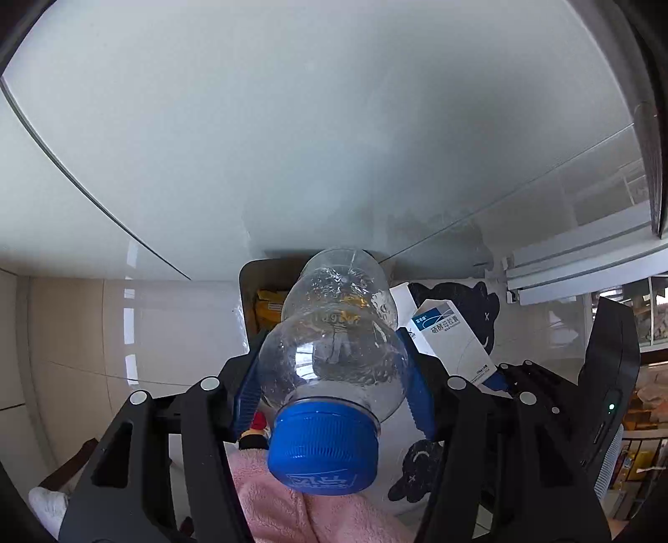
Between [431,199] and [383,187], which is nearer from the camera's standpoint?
[383,187]

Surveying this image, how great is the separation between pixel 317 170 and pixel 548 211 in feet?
0.961

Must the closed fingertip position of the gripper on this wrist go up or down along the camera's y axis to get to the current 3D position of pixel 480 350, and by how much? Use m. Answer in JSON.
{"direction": "down", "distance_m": 0.027}

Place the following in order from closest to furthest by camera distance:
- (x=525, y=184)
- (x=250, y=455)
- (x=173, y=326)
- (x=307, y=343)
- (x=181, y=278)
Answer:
(x=307, y=343), (x=525, y=184), (x=250, y=455), (x=181, y=278), (x=173, y=326)

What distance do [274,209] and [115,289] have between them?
0.674m

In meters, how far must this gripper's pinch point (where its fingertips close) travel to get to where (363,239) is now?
0.220

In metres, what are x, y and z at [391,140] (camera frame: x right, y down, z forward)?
(0.034, -0.076, 0.137)

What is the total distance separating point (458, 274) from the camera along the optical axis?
773 mm

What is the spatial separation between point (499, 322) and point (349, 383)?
3.638ft

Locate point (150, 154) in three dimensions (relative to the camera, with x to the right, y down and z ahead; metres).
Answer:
(-0.116, -0.072, 0.120)

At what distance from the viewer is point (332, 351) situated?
3.20 inches

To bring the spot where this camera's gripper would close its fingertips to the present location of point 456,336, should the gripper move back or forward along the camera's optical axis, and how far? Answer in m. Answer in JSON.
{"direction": "forward", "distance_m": 0.040}

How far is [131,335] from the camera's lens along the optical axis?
53.9cm

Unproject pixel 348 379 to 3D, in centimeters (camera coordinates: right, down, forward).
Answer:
(0.5, 3.6, 7.8)

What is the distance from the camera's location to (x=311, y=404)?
6.8 cm

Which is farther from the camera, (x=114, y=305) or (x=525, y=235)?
(x=114, y=305)

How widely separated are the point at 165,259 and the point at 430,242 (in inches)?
16.99

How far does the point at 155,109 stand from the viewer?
8.7cm

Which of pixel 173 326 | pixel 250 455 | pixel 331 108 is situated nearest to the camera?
pixel 331 108

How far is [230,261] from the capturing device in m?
0.408

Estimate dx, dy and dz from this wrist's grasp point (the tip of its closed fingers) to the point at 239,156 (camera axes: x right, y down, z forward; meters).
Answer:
(-0.059, -0.105, 0.011)

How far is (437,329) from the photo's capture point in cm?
17.3

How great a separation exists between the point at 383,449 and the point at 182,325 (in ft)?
2.348

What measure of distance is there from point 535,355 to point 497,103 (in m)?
1.415

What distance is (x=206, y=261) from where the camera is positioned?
39.7cm

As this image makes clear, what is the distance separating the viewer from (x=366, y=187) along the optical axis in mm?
195
